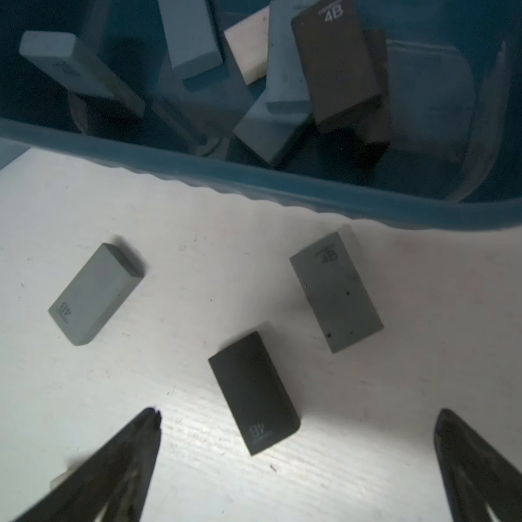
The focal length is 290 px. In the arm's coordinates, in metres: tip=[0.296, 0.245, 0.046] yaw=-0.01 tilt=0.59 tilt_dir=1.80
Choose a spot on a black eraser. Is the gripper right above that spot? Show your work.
Black eraser: pixel (252, 388)
Where the gripper would land: (307, 386)
Gap right in the image ≈ -0.024 m
Gap up in the image ≈ 0.000 m
Image right, in the arm's axes = (cos(yaw), sin(yaw)) = (cos(-0.01), sin(-0.01)) = (1.000, -0.010)
Image up, in the arm's axes = (-sin(yaw), cos(yaw)) = (0.010, 1.000)
Move = gap right × image right + gap up × image up = -0.024 × (1.000, -0.010) + 0.000 × (0.010, 1.000) = (-0.024, 0.000) m
Target = tip + move = (0.296, 0.245) + (-0.024, 0.000) = (0.272, 0.245) m
Length of the move = √((-0.024)² + 0.000²) = 0.024 m
Lined up (within 0.02 m)? 0.024 ≥ 0.02, so no
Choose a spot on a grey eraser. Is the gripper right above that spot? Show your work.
Grey eraser: pixel (107, 278)
Where the gripper would land: (307, 386)
Gap right in the image ≈ -0.100 m
Gap up in the image ≈ 0.046 m
Image right, in the arm's axes = (cos(yaw), sin(yaw)) = (cos(-0.01), sin(-0.01)) = (1.000, -0.010)
Image up, in the arm's axes = (-sin(yaw), cos(yaw)) = (0.010, 1.000)
Move = gap right × image right + gap up × image up = -0.100 × (1.000, -0.010) + 0.046 × (0.010, 1.000) = (-0.100, 0.047) m
Target = tip + move = (0.296, 0.245) + (-0.100, 0.047) = (0.196, 0.292) m
Length of the move = √((-0.100)² + 0.047²) = 0.110 m
Lined up (within 0.02 m)? 0.110 ≥ 0.02, so no
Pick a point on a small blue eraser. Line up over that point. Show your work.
Small blue eraser: pixel (191, 18)
Where the gripper would land: (307, 386)
Gap right in the image ≈ -0.059 m
Gap up in the image ≈ 0.168 m
Image right, in the arm's axes = (cos(yaw), sin(yaw)) = (cos(-0.01), sin(-0.01)) = (1.000, -0.010)
Image up, in the arm's axes = (-sin(yaw), cos(yaw)) = (0.010, 1.000)
Move = gap right × image right + gap up × image up = -0.059 × (1.000, -0.010) + 0.168 × (0.010, 1.000) = (-0.057, 0.169) m
Target = tip + move = (0.296, 0.245) + (-0.057, 0.169) = (0.239, 0.414) m
Length of the move = √((-0.057)² + 0.169²) = 0.178 m
Already lined up (within 0.02 m)? 0.178 ≥ 0.02, so no
